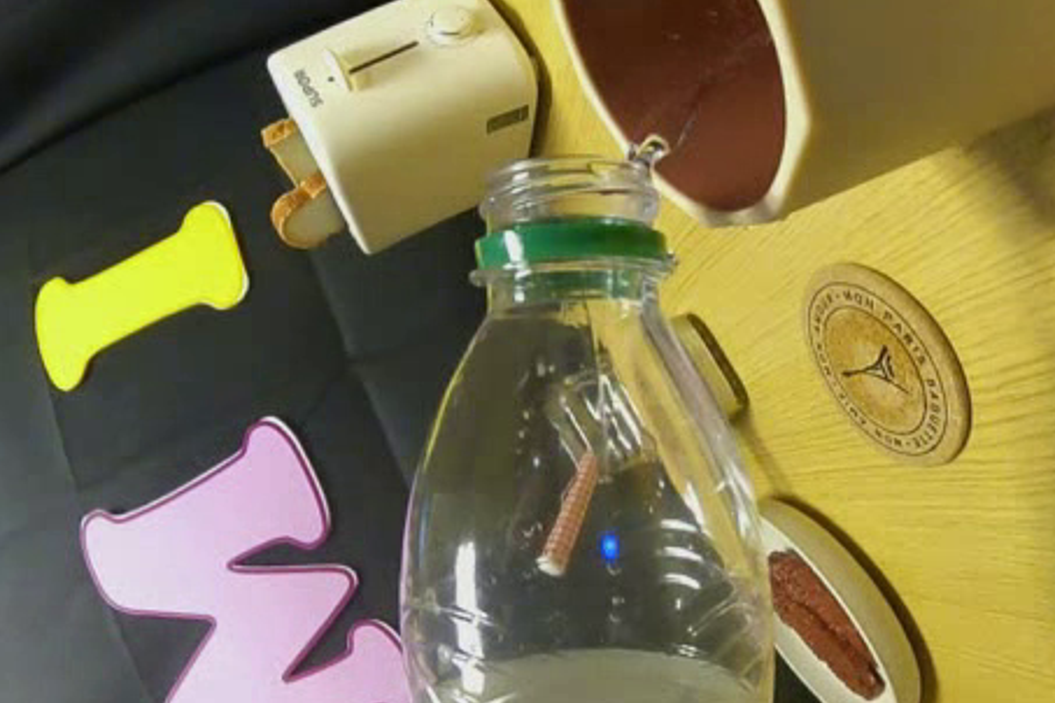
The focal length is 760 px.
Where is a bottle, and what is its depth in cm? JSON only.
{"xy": [581, 555], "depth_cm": 10.0}
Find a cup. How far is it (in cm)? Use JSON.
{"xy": [830, 8], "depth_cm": 8.9}
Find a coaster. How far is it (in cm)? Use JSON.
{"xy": [872, 334], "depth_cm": 29.3}
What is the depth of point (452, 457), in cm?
10.7
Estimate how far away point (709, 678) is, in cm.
10.3
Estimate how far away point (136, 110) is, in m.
0.85
